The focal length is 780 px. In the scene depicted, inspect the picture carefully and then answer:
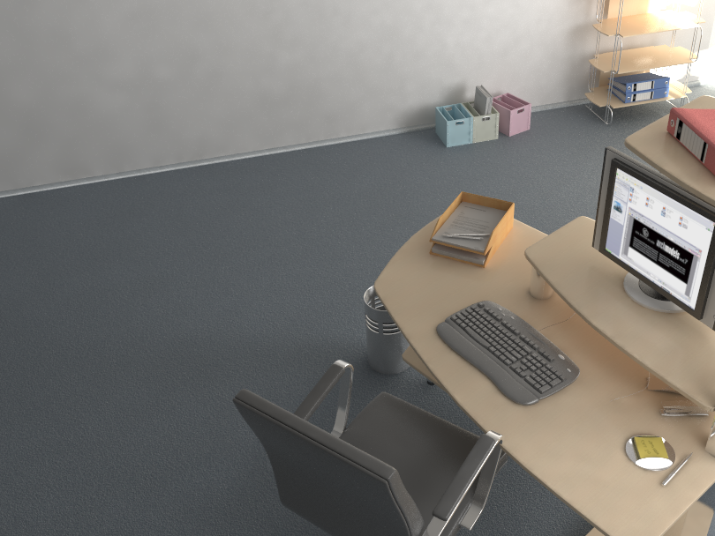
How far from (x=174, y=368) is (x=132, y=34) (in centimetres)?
224

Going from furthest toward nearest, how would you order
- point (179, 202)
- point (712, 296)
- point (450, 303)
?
point (179, 202) > point (450, 303) > point (712, 296)

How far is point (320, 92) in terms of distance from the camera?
5245 mm

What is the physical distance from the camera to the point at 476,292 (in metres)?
2.82

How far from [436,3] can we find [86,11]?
2186mm

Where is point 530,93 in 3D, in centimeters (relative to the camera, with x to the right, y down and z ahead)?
(125, -125, 562)

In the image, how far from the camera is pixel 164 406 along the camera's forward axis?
11.4 ft

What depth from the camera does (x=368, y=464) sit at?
1.82 metres

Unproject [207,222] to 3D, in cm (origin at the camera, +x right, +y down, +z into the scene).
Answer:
(-90, -27, 471)

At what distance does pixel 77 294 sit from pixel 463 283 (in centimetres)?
232

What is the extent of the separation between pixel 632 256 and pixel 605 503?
0.80 m

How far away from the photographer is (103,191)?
5.10 metres

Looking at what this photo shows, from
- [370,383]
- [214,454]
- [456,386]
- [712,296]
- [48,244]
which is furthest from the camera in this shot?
[48,244]

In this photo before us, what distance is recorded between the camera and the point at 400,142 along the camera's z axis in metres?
5.41

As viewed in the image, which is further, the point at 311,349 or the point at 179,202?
the point at 179,202

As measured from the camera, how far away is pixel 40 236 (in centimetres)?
469

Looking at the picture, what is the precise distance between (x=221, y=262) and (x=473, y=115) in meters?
2.11

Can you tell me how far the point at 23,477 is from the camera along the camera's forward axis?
10.5 ft

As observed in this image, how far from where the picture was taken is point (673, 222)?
2268 mm

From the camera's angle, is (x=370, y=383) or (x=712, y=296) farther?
(x=370, y=383)

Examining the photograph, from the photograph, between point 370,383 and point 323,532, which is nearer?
point 323,532

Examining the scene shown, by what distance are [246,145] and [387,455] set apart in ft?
10.8

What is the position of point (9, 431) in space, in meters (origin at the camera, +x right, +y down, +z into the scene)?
(-1.51, 0.71, 3.41)
